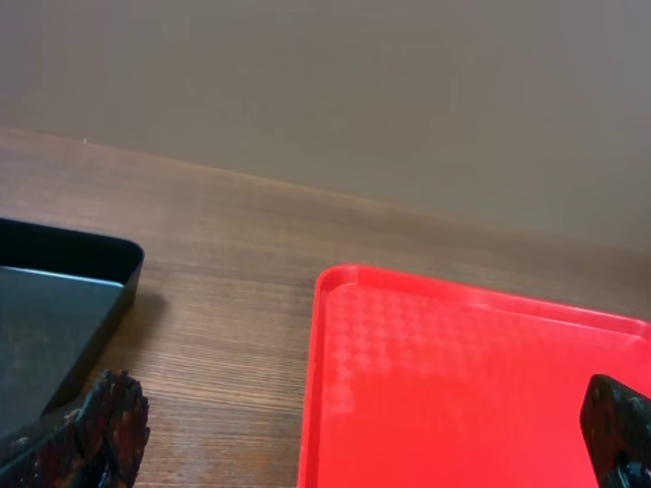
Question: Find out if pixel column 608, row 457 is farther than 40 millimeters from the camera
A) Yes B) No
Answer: A

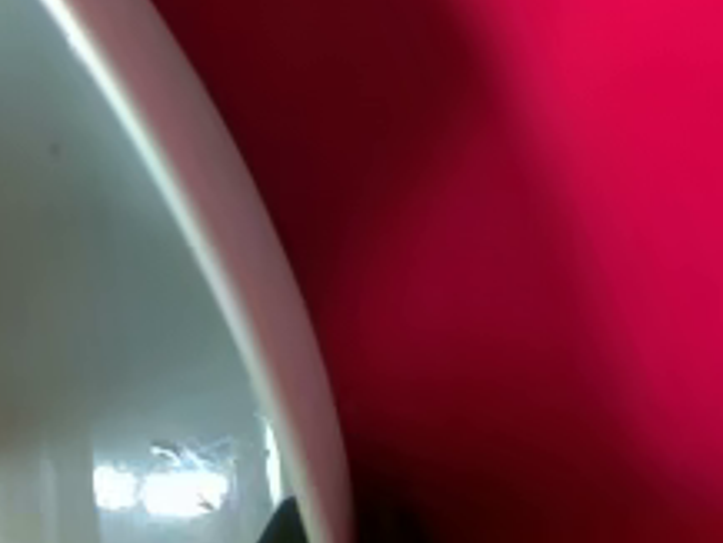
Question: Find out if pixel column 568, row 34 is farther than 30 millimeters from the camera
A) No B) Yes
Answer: B

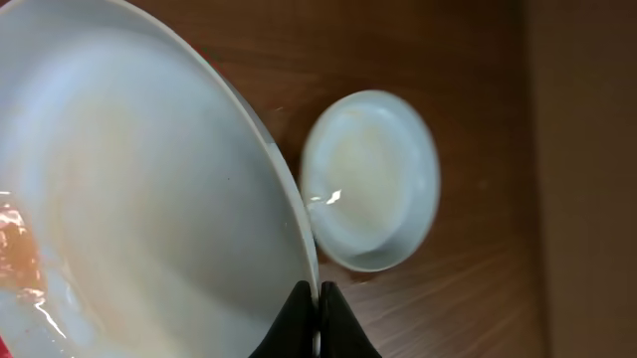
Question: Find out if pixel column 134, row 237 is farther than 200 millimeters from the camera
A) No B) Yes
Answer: A

